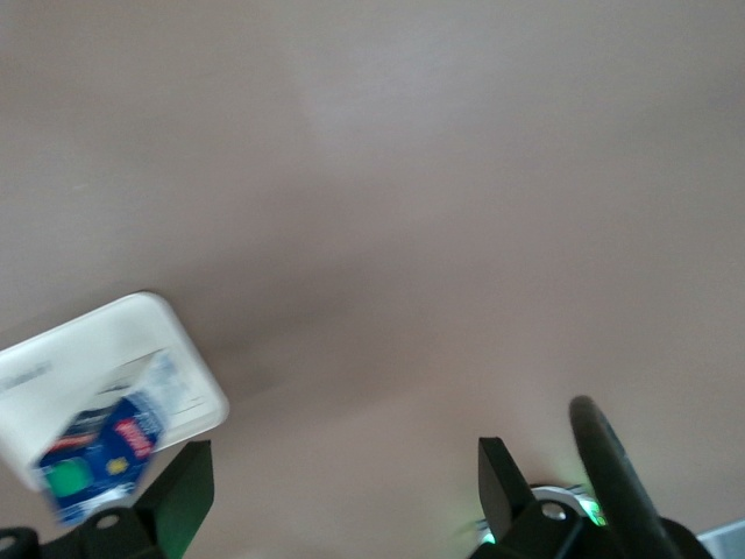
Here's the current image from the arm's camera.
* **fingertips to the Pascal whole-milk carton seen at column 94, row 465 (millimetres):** 378
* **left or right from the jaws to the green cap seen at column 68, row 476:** left
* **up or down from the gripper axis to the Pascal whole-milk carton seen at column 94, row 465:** down
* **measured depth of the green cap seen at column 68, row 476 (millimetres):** 412
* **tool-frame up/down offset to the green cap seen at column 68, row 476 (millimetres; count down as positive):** 149
